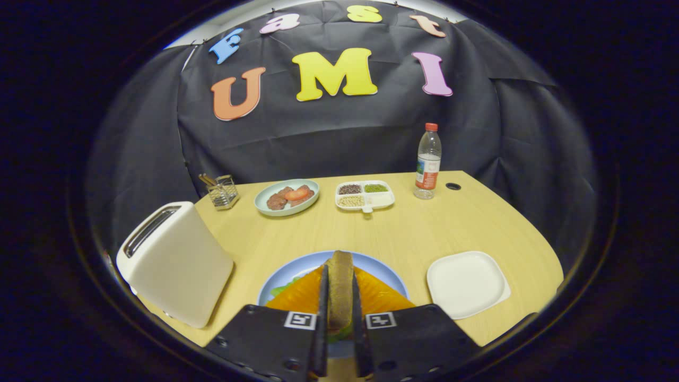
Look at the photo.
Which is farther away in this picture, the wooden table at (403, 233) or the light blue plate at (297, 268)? the wooden table
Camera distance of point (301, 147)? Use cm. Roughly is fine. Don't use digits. seventy-four centimetres
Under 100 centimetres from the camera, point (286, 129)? yes
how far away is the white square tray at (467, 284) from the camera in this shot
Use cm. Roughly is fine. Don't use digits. eighteen centimetres
